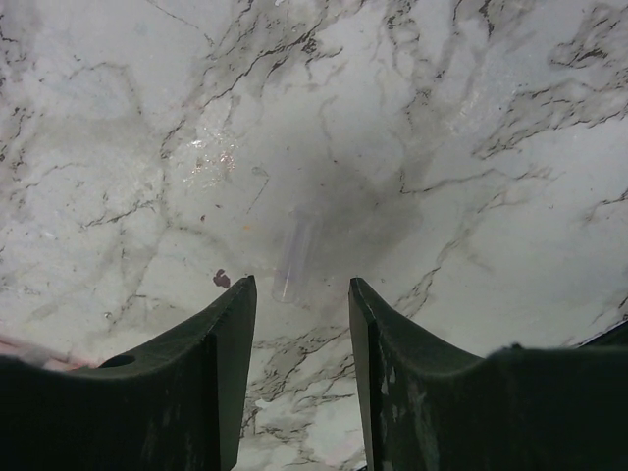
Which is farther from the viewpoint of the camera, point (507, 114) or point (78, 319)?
point (78, 319)

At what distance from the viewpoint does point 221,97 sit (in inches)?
5.77

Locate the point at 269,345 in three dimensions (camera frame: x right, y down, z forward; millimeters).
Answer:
(-24, 53, 190)

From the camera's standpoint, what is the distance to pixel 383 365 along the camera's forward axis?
0.249ft

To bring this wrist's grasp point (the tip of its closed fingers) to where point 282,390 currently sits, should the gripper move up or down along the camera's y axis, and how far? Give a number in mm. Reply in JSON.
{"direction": "down", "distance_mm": 60}

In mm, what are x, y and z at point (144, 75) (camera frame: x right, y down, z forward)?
(-65, -62, 144)

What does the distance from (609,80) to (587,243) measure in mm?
67

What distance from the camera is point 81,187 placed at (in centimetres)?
16.0

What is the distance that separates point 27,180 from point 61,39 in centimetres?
5.9

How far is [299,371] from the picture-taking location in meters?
0.20

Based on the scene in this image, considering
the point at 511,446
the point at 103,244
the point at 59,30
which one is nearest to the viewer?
the point at 511,446

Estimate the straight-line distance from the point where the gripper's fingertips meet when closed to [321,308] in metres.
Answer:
0.04

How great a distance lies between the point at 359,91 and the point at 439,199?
0.06 meters

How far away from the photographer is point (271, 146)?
0.15 metres

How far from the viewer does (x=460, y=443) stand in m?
0.04

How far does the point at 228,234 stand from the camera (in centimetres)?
16.8

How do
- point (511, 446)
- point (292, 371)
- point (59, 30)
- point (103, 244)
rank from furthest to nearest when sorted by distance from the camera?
point (292, 371) → point (103, 244) → point (59, 30) → point (511, 446)

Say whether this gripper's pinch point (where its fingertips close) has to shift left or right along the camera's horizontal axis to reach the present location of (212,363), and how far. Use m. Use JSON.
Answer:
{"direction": "left", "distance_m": 0.018}

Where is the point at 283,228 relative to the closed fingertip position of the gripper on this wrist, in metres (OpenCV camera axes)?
(-0.009, -0.024, 0.017)

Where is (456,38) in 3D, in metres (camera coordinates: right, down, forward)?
(0.051, -0.072, 0.138)

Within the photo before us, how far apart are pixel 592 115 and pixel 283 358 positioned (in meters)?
0.17

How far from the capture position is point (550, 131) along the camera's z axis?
0.492 feet

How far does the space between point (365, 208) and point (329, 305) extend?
0.164 ft

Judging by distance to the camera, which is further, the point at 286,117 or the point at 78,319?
the point at 78,319

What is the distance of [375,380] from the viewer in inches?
3.27

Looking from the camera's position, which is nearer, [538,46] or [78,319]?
[538,46]

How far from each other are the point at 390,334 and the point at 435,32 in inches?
4.37
